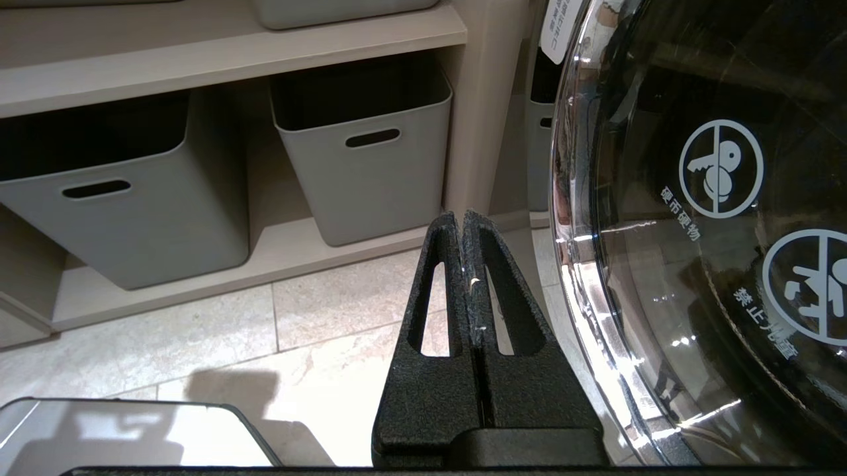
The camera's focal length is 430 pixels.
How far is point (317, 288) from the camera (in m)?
0.79
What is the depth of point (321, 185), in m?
0.65
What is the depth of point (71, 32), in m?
0.50
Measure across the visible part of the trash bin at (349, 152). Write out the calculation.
True size ≈ 22.7 cm
Endpoints: (291, 163), (446, 134)
Size in pixels = √((446 - 291)² + (163 - 134)²) = 158 px
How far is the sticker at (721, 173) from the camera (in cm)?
22.2
